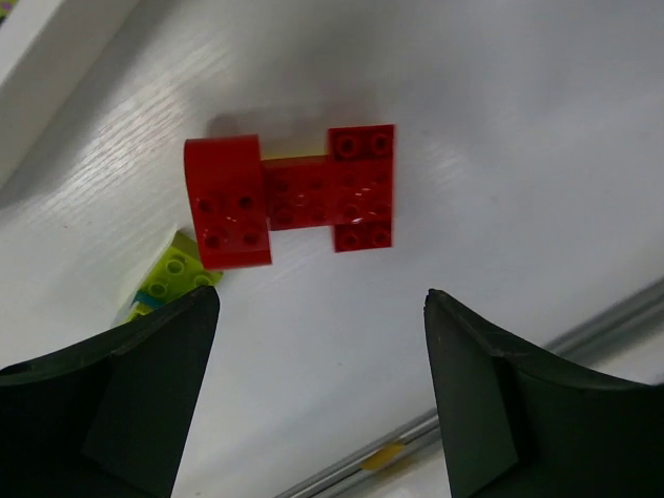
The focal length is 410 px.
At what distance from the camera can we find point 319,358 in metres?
0.279

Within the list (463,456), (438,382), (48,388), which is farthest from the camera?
(438,382)

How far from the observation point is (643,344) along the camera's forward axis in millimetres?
317

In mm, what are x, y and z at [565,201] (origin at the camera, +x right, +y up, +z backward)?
(148, 30, -259)

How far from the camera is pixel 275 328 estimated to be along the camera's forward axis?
262 millimetres

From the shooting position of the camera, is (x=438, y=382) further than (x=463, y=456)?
Yes

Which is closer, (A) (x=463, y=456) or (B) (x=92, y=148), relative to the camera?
(A) (x=463, y=456)

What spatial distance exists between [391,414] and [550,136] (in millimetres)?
222

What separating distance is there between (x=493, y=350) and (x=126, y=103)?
0.628ft

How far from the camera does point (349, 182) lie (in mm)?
198

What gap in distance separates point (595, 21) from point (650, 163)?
0.101 m

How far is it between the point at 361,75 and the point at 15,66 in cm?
14.5

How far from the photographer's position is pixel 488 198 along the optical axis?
248 millimetres

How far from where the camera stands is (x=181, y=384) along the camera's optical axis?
115mm

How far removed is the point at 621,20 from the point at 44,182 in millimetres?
308

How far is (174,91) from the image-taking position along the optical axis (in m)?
0.195

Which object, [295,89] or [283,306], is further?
[283,306]

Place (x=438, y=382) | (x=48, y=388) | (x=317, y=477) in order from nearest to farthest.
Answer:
1. (x=48, y=388)
2. (x=438, y=382)
3. (x=317, y=477)

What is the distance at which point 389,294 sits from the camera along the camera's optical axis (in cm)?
26.6

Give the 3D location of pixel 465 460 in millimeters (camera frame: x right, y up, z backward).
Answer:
(32, -51, -98)

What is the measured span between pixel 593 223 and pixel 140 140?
0.910ft

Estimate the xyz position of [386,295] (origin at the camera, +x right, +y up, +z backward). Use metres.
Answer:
(0.035, -0.030, -0.266)

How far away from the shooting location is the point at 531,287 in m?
0.284
